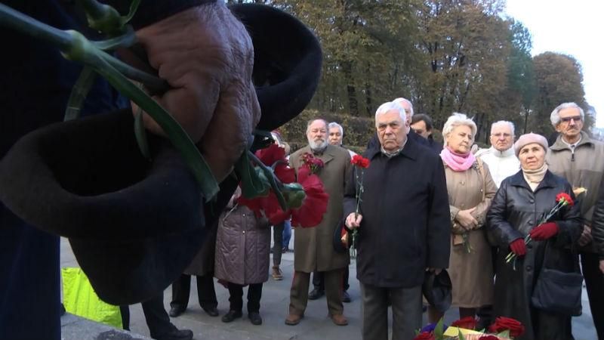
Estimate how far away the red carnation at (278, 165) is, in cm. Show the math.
Opposite edges: (263, 148), (295, 181)
Actual span ≈ 9.8 cm
Apparent span = √((295 - 263)² + (181 - 148)²) = 46 px
Focal length ≈ 550 px
Distance from the camera = focal length × actual span / apparent span = 550 × 9.8 / 46 = 117.2 cm
